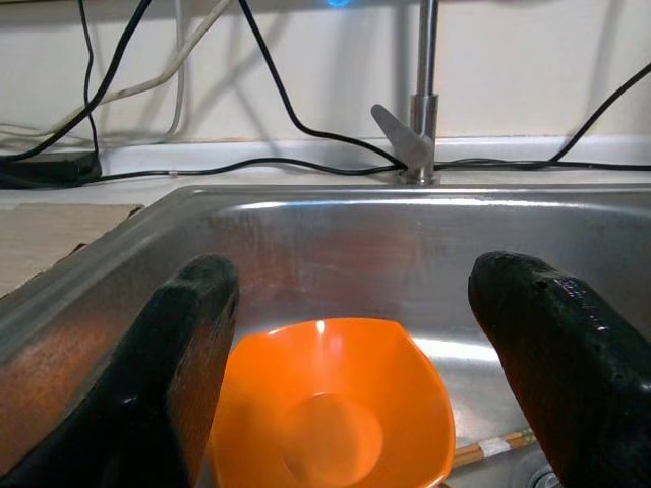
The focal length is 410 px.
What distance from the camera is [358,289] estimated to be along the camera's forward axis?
1.445 ft

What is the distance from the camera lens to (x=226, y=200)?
41.8cm

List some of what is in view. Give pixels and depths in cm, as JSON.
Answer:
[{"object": "orange bowl", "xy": [331, 412], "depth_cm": 37.3}]

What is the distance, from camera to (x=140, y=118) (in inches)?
20.44

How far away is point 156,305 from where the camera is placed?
0.238ft

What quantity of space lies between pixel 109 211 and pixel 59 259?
0.105 meters

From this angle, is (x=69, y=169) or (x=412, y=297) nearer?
(x=412, y=297)

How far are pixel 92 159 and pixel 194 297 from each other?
51.9 centimetres

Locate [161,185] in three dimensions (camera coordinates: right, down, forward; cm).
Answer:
(-19.1, -6.1, 47.8)

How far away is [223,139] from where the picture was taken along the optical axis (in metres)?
0.522

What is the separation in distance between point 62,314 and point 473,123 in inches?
17.42

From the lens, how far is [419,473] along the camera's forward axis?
11.12 inches

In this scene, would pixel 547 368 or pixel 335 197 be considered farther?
pixel 335 197

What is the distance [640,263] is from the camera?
353 millimetres

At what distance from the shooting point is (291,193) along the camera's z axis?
0.427 m

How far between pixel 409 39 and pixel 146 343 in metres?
0.464

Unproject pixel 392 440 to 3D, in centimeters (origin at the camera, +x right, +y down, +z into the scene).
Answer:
(5.6, 16.7, 33.3)
